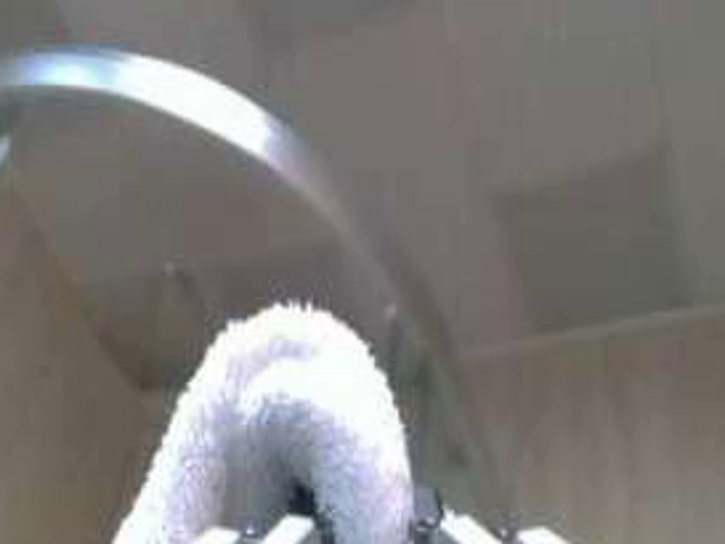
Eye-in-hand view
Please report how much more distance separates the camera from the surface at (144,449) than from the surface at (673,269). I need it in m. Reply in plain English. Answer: Roughly 0.35 meters farther from the camera.
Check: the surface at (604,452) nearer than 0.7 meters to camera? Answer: no
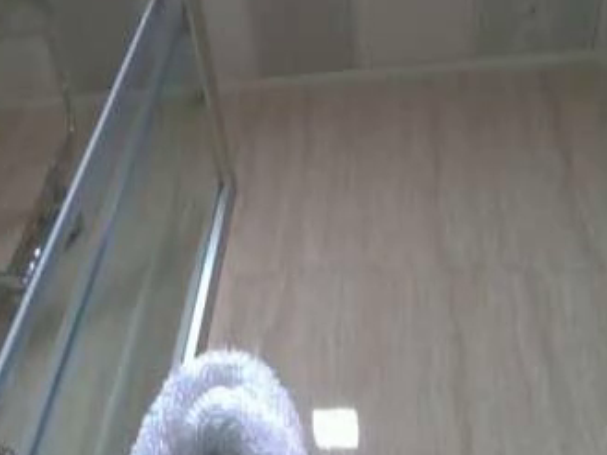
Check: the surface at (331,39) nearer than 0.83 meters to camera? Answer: no
